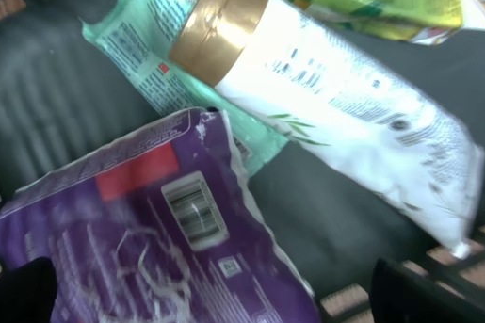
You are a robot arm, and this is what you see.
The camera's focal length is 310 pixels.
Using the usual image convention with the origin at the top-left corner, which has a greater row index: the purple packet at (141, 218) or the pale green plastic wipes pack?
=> The purple packet.
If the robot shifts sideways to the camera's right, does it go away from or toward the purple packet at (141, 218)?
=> Away from.
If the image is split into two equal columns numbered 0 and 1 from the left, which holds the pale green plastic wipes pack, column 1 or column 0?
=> Column 0.
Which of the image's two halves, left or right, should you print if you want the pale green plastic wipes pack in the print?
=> Left.
